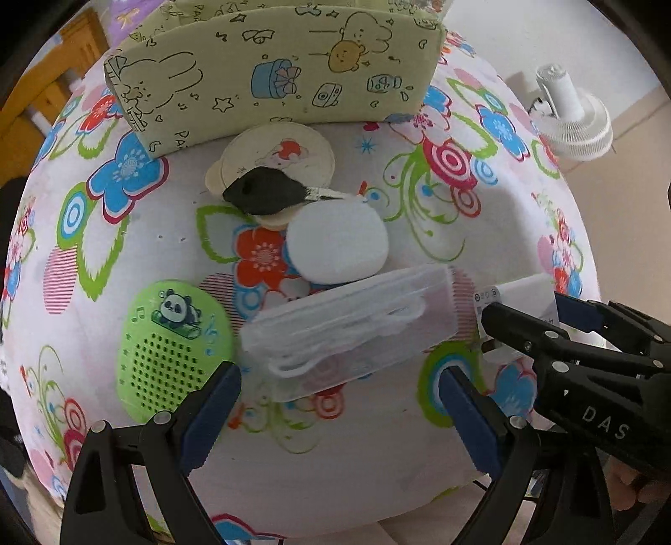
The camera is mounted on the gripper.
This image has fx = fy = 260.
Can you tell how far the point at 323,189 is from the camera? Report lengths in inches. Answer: 5.6 inches
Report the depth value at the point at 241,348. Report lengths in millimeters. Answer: 130 millimeters
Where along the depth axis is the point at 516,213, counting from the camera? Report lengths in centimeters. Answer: 18.3 centimeters
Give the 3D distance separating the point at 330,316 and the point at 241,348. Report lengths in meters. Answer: 0.059 meters
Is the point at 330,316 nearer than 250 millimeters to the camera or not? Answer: Yes
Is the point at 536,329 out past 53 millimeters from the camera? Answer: Yes
